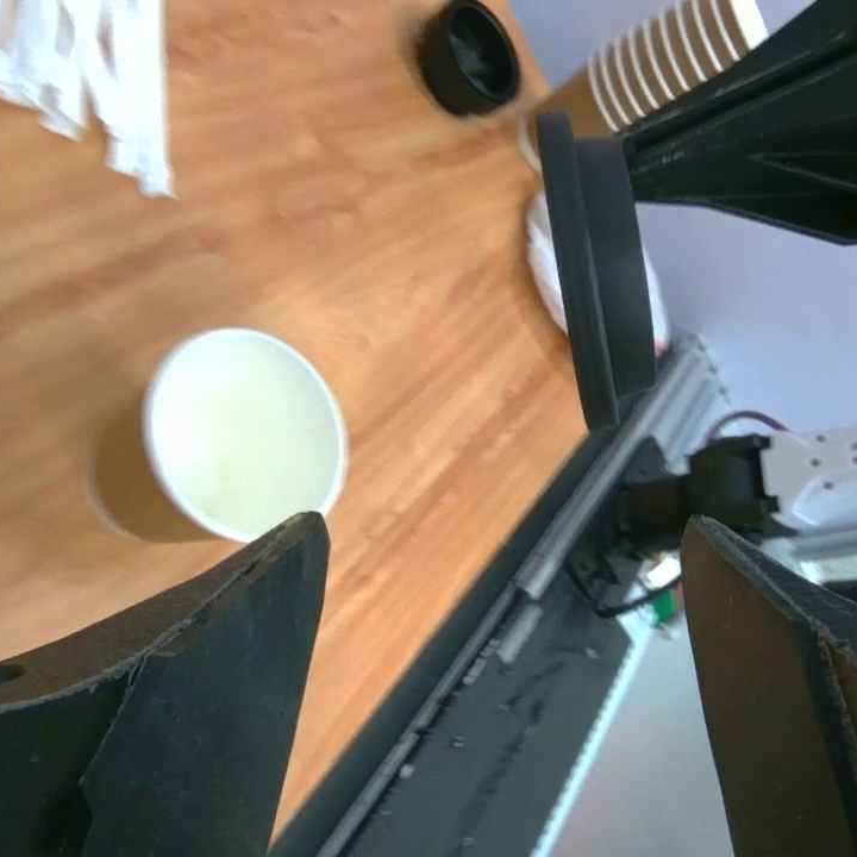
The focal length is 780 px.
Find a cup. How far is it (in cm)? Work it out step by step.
Location: (224, 450)
Endpoints: (102, 437), (346, 433)
Size in pixels = √((346 - 102)² + (437 - 433)²) = 244 px
Actual size ≈ 11.3 cm
Distance from the camera = focal length · actual size / size in pixels = 780 · 11.3 / 244 = 36.1 cm
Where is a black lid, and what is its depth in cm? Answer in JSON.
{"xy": [467, 55], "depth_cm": 62.1}
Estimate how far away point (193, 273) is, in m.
0.409
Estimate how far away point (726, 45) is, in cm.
57.8
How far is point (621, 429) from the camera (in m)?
0.732
